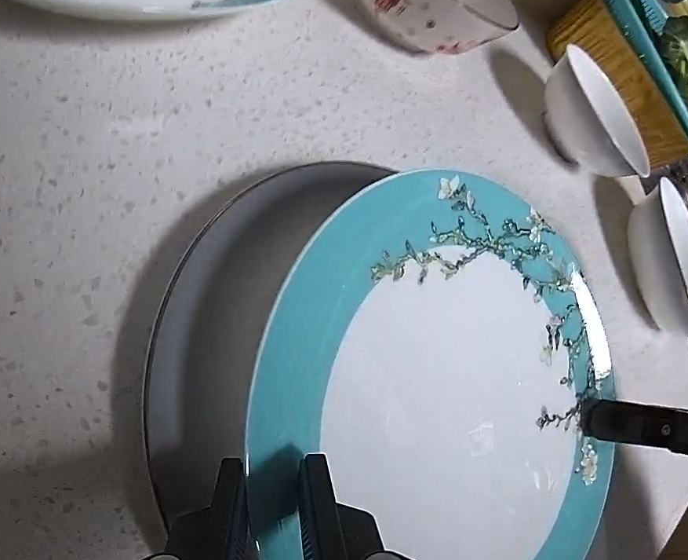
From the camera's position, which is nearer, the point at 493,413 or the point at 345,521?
the point at 345,521

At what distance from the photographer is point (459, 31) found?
291 millimetres

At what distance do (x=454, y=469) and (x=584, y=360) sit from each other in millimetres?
104

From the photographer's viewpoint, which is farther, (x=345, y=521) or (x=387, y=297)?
(x=387, y=297)

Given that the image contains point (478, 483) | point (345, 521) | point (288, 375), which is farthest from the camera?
point (478, 483)

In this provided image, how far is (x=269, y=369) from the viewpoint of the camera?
12.2cm

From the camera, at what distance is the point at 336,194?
0.672 feet

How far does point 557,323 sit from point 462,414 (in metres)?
0.08

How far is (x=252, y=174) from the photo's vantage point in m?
0.21

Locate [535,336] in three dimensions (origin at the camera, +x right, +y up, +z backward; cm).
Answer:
(8.9, -2.3, -21.4)

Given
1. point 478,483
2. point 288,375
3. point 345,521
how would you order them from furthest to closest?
point 478,483, point 288,375, point 345,521

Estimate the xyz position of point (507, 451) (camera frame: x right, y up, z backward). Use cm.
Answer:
(7.2, -7.0, -19.3)

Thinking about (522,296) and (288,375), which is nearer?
(288,375)

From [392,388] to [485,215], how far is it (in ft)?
0.28

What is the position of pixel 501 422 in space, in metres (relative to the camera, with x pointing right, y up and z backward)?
(0.068, -0.058, -0.195)

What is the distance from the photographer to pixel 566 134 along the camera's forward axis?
396mm

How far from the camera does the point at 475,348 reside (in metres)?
0.19

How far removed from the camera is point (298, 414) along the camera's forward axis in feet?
0.42

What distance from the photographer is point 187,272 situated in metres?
0.15

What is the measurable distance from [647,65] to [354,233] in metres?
0.50

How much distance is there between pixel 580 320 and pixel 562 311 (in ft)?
0.05

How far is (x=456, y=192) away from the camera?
19.0 cm

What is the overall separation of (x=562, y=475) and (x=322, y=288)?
0.17 metres
